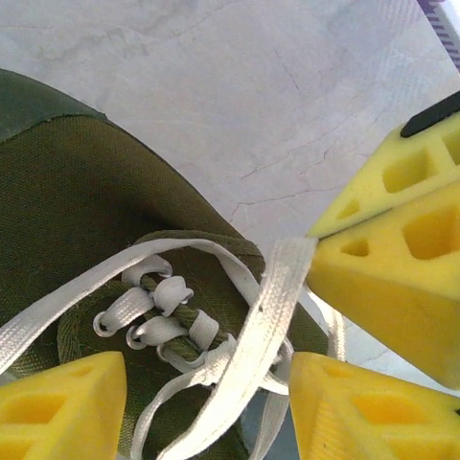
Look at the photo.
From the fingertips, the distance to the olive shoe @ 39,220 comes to 8 cm.
